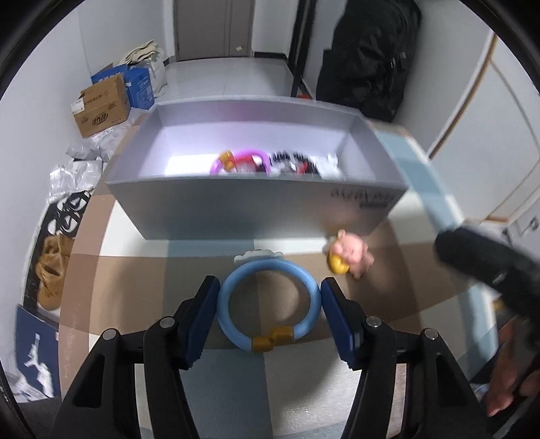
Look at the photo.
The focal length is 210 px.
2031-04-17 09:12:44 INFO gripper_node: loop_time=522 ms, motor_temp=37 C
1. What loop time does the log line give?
522 ms
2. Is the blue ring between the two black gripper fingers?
Yes, it is.
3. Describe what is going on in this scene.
Two black gripper fingers reach in from the bottom of the view, on either side of a light blue ring on a tabletop. Behind the ring is an open grey-white box with some colourful items inside, and a small pink and yellow object sits near it. Further back are a small cardboard box, a blue and white package and some clear plastic wrapping.
4. Using depth, how far is the spot @ (134, 277) from the open grey box @ (256, 206)?
0.099 m
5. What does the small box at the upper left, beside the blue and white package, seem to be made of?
Brown cardboard
6. What's the camera's distance to the open grey box @ (256, 206)?
0.116 m
7. How far does the camera sit from the spot @ (134, 277)?
0.120 m
